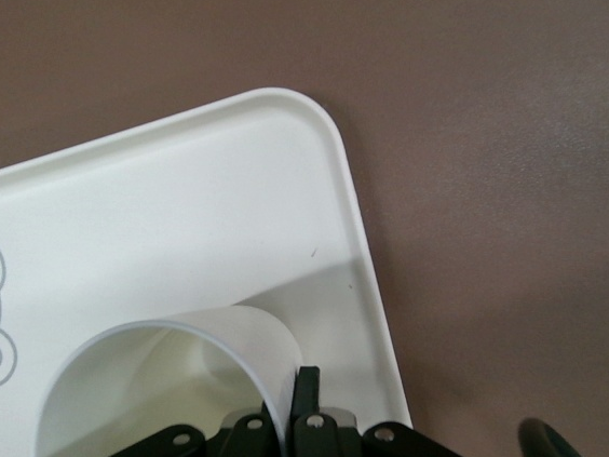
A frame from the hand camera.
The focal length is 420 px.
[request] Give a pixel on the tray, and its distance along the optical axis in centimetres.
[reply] <190, 214>, 20.0 cm
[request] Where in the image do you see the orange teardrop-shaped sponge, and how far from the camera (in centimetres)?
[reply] I can't see the orange teardrop-shaped sponge here.
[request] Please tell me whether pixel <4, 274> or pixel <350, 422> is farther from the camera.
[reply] Pixel <4, 274>
